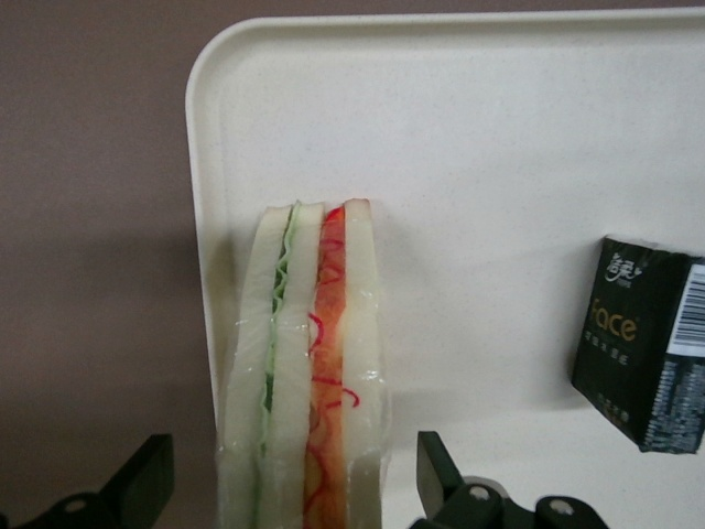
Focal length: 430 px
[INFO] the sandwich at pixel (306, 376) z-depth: 5.5 inches.
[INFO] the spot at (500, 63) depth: 7.0 inches.
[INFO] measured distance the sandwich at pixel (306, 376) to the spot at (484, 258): 4.0 inches.
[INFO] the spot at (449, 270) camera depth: 7.7 inches.
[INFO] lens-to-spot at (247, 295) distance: 6.3 inches.
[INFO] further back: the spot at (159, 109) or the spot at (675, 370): The spot at (159, 109).
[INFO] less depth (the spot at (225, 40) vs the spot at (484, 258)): The spot at (225, 40).
